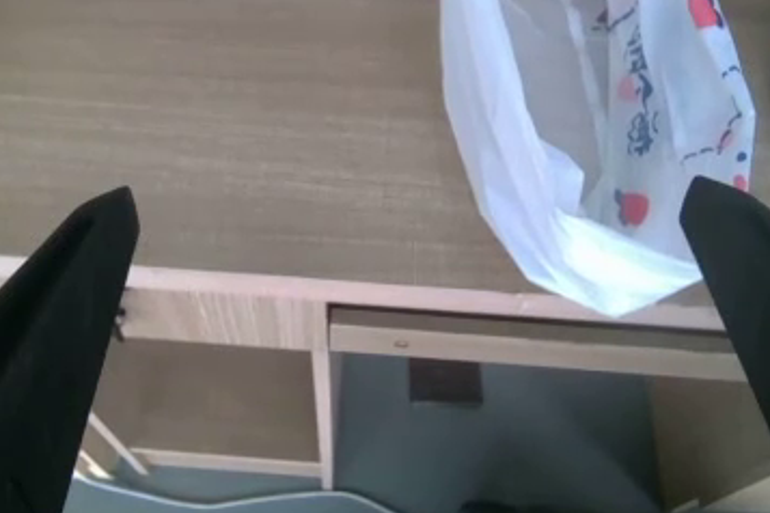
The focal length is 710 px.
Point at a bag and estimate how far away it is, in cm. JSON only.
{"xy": [592, 76], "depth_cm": 52.7}
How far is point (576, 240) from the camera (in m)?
0.359
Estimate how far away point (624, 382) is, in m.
1.128
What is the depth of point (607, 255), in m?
0.360
